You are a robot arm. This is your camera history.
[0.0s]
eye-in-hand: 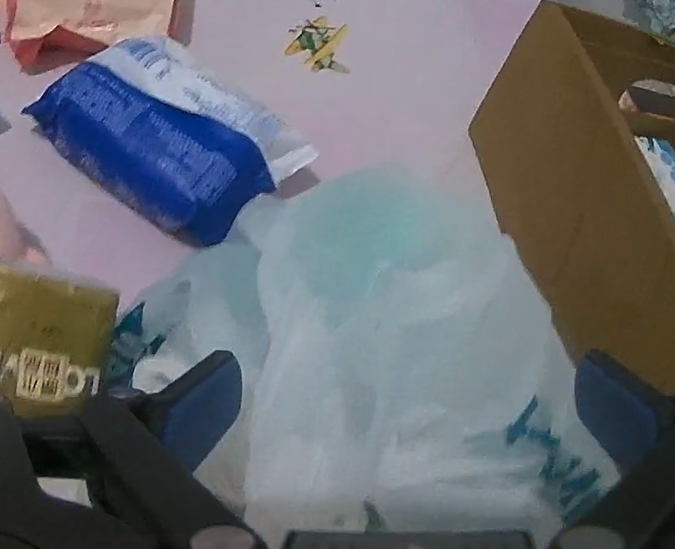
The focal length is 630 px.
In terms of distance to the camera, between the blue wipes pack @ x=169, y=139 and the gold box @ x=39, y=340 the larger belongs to the blue wipes pack.
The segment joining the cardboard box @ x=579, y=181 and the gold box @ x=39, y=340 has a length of 26.2 cm.
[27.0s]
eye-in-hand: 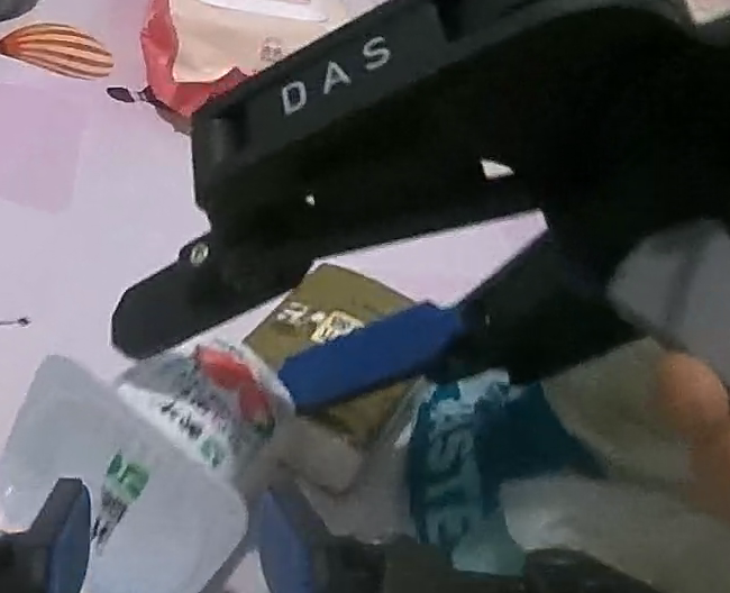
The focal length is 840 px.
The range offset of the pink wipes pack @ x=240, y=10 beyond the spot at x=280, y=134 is 25.3 cm.
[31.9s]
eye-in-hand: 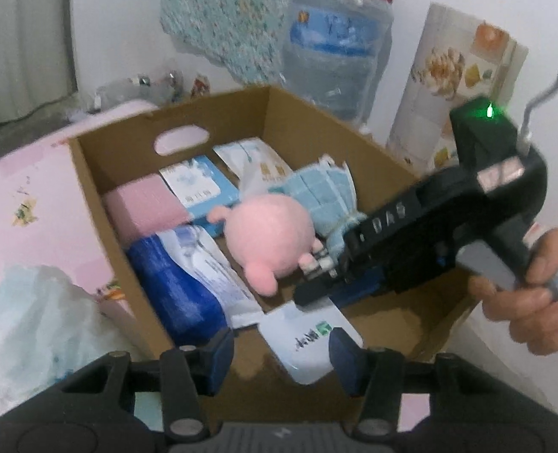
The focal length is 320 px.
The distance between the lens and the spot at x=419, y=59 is 55.9 cm.
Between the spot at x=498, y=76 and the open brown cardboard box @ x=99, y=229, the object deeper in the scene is the spot at x=498, y=76.
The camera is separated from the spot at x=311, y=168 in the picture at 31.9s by 35.1 cm.
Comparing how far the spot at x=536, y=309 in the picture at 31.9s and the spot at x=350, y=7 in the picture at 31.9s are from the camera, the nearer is the spot at x=536, y=309 in the picture at 31.9s.
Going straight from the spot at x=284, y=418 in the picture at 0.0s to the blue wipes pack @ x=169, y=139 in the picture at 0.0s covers 16.4 cm.
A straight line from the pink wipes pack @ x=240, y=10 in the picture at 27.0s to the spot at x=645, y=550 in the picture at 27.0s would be 32.3 cm long.
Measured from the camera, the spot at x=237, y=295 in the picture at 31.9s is 25.9 cm away.
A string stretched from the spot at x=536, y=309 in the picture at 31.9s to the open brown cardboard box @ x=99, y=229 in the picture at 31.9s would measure 29.8 cm.
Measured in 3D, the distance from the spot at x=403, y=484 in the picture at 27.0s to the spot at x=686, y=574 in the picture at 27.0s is 9.8 cm.
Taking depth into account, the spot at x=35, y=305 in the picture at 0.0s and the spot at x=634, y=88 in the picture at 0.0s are 41.3 cm apart.
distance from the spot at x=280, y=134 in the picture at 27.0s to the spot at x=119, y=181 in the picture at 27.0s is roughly 21.4 cm
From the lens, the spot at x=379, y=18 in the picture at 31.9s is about 60.7 cm away.
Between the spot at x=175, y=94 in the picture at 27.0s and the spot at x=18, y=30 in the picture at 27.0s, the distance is 11.2 cm.
